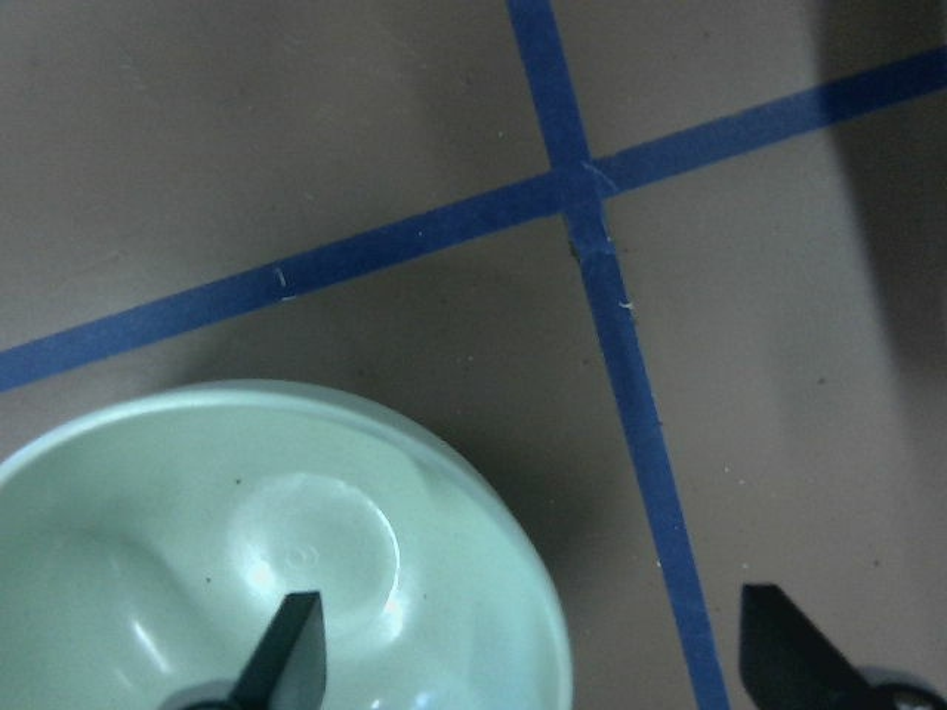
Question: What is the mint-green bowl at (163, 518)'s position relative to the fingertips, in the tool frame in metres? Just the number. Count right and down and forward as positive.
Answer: [-0.096, -0.011, +0.026]

